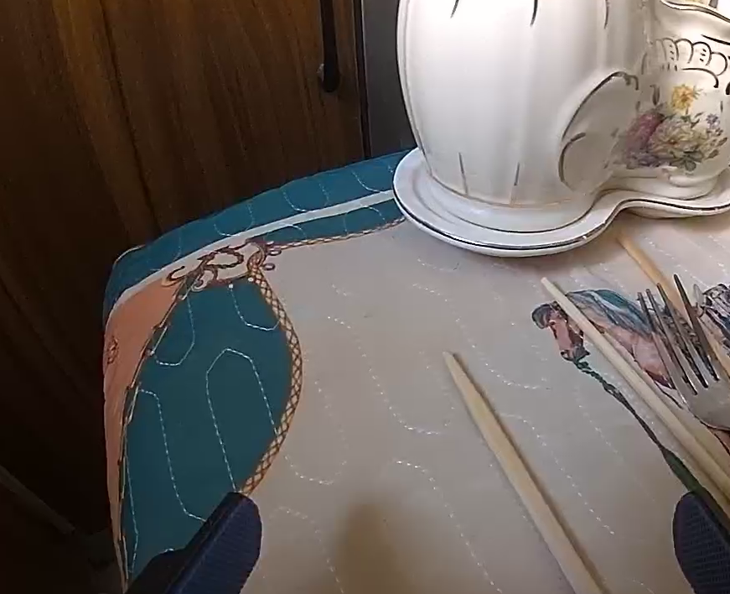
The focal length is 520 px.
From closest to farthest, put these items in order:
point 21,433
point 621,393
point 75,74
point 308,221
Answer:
point 621,393
point 308,221
point 75,74
point 21,433

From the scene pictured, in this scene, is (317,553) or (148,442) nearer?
(317,553)

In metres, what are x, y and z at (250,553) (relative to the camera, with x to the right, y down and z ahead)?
(-0.028, 0.056, 0.103)

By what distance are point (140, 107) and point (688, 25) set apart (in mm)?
339

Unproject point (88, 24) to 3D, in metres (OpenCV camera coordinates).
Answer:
(-0.195, -0.185, 0.278)

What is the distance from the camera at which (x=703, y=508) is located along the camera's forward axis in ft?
0.27

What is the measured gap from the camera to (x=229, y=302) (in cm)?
20.9

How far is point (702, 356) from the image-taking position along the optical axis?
168mm

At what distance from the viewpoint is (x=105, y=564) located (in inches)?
21.00

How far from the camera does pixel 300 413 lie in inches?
6.70

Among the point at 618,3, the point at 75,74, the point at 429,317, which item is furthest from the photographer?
the point at 75,74

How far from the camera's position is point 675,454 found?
0.14 meters

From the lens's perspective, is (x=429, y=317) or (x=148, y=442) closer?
(x=148, y=442)

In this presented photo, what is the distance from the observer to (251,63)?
355 mm

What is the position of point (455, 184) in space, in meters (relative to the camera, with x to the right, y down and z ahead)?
(0.034, -0.045, 0.198)

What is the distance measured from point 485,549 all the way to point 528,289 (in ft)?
0.36

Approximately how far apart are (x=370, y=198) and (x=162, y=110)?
7.79 inches

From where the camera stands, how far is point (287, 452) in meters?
0.16

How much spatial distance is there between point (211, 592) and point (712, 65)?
237 millimetres

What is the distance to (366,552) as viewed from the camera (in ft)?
0.44

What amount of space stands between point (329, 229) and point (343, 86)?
21.3cm

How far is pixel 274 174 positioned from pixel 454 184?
0.26 m

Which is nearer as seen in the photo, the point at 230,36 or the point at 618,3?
the point at 618,3
